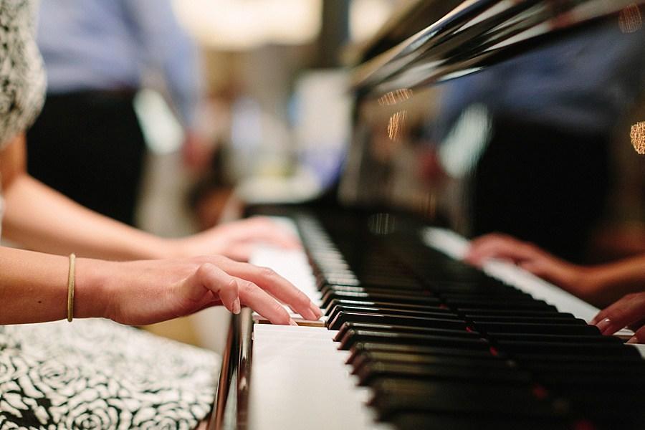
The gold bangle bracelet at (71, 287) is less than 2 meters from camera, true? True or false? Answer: True.
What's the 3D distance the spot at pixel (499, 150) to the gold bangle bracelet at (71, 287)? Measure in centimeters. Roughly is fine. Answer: 50 centimeters.
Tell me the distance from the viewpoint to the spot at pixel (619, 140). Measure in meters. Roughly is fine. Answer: 0.76 meters.
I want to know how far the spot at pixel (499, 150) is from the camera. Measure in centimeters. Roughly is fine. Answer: 100 centimeters.
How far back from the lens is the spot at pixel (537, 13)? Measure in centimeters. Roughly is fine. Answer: 69 centimeters.
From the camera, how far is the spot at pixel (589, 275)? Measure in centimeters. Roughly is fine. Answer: 79 centimeters.
